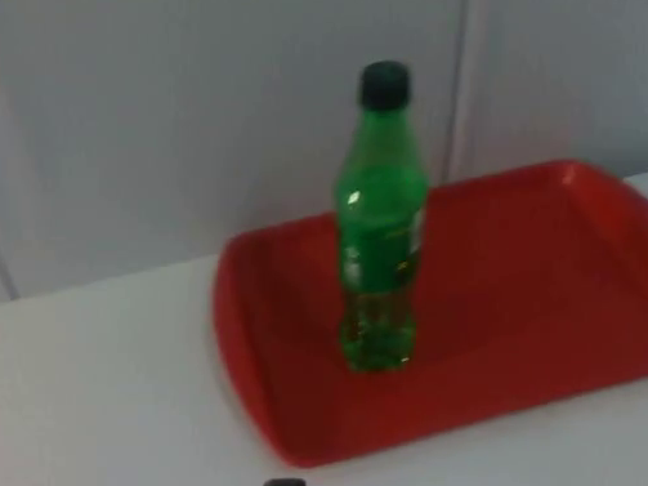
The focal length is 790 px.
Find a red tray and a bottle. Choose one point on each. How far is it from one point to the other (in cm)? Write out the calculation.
Red tray: pixel (559, 288), depth ≈ 66.5 cm
Bottle: pixel (381, 186), depth ≈ 48.9 cm
Gap across the image ≈ 17.1 cm
Depth gap = 66.5 - 48.9 = 17.6 cm
Distance = √(gap across the image² + depth gap²) = √(17.1² + 17.6²) = 24.5 cm
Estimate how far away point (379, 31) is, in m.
0.600
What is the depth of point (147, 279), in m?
0.702
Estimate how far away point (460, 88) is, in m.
0.663
